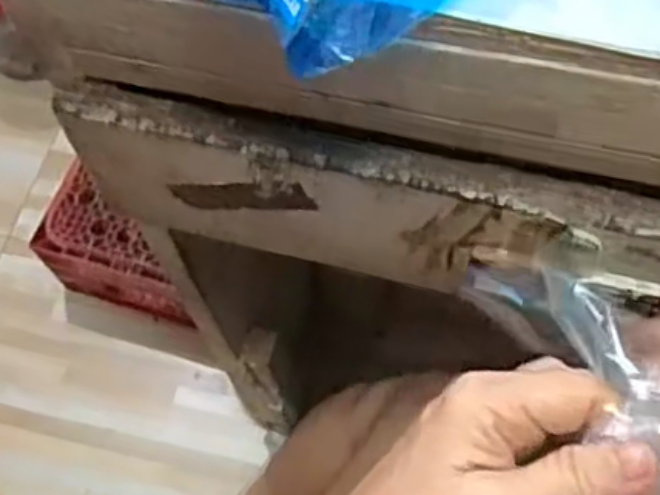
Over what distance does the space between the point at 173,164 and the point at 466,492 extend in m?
0.211

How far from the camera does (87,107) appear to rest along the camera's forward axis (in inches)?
16.03

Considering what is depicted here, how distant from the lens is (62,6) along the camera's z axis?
35.3cm

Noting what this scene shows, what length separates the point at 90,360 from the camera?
108.1cm

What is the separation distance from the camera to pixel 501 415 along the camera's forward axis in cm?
30.0

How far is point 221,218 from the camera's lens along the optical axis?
1.500 feet

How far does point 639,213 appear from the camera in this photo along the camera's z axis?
0.366 m

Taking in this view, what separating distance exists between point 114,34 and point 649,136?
0.211m

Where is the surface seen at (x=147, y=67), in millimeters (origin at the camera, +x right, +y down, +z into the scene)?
(-76, -76, 377)

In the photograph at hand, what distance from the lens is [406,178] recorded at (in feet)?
1.252

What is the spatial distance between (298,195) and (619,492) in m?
0.188

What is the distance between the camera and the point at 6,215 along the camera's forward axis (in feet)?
3.771

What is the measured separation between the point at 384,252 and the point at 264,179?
7.2 centimetres

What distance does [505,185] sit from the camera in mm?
375

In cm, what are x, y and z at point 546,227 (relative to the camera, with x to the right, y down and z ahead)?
(9.1, -1.0, 38.1)

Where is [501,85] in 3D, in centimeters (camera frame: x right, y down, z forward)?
(6.3, -6.0, 33.0)
